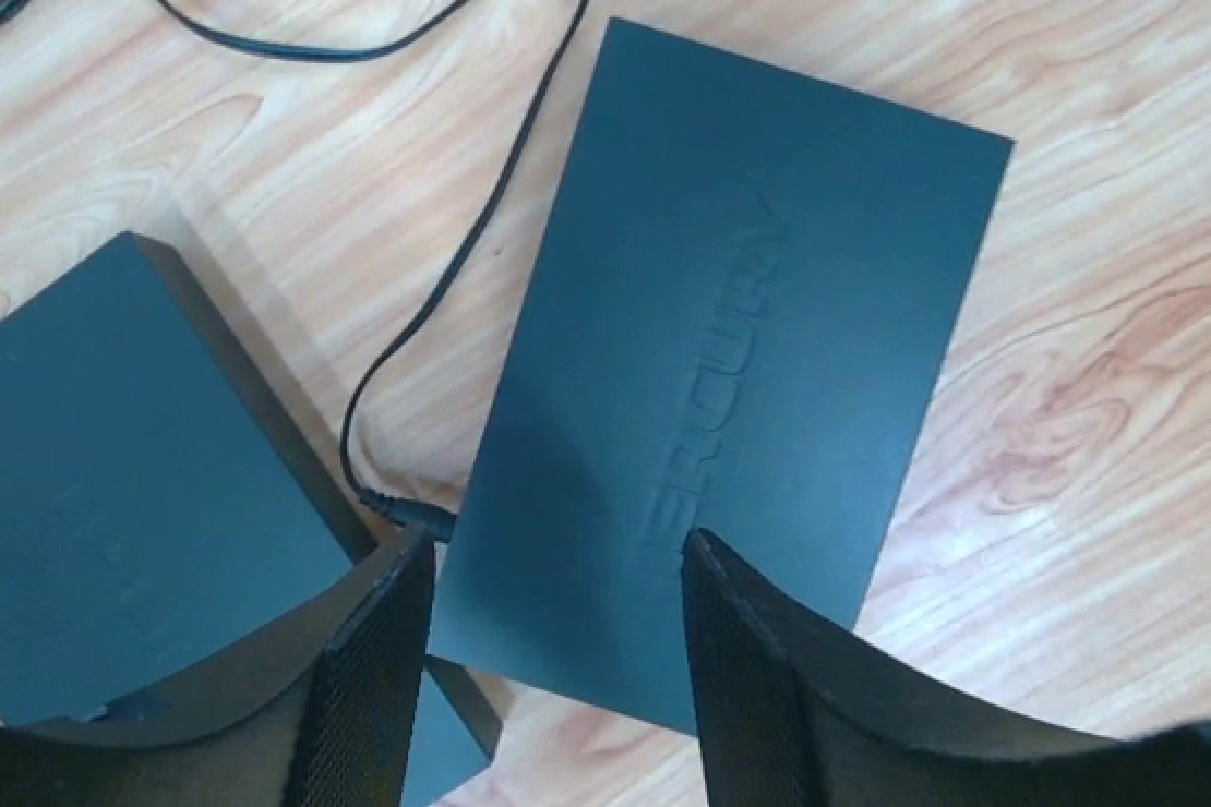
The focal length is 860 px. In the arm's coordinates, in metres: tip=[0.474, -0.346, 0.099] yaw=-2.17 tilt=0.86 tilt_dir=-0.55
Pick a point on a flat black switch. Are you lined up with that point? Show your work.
Flat black switch: pixel (723, 363)
Spot straight below the gripper: (570, 518)
Error right in the image ≈ 0.036 m
Error up in the image ≈ 0.037 m
Image right, in the arm's axes = (cos(yaw), sin(yaw)) = (cos(-2.17), sin(-2.17)) = (-0.564, -0.826)
Image up, in the arm's axes = (-sin(yaw), cos(yaw)) = (0.826, -0.564)
Move = error right × image right + error up × image up = 0.036 × (-0.564, -0.826) + 0.037 × (0.826, -0.564) = (0.010, -0.051) m
Goal = tip + move = (0.474, -0.346) + (0.010, -0.051) = (0.484, -0.397) m
Distance to move = √(0.010² + (-0.051)²) = 0.052 m
Lined up (within 0.02 m)? 0.052 ≥ 0.02, so no
